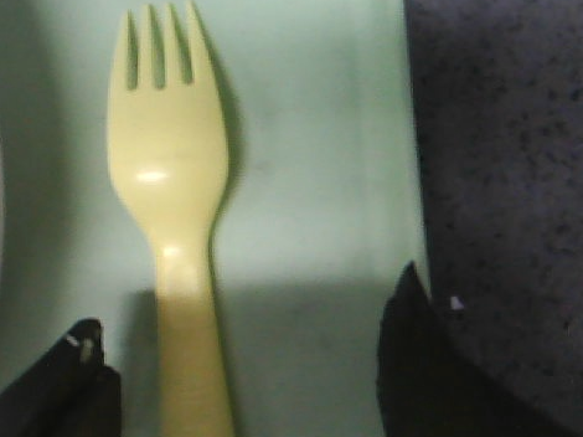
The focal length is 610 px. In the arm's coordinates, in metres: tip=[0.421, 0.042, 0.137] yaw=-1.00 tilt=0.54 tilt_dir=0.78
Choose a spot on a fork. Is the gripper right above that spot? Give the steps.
Fork: at (168, 145)
Spot straight below the gripper: (257, 351)
Error right in the picture ≈ -0.018 m
Error up in the picture ≈ 0.045 m
Picture right, in the arm's axes = (cos(yaw), sin(yaw)) = (cos(-1.00), sin(-1.00)) = (0.540, -0.841)
Picture up, in the arm's axes = (-sin(yaw), cos(yaw)) = (0.841, 0.540)
Move = error right × picture right + error up × picture up = -0.018 × (0.540, -0.841) + 0.045 × (0.841, 0.540) = (0.028, 0.039) m
Goal = tip + move = (0.421, 0.042) + (0.028, 0.039) = (0.449, 0.081) m
Length of the move = √(0.028² + 0.039²) = 0.048 m
Lined up (within 0.02 m)? 0.048 ≥ 0.02, so no
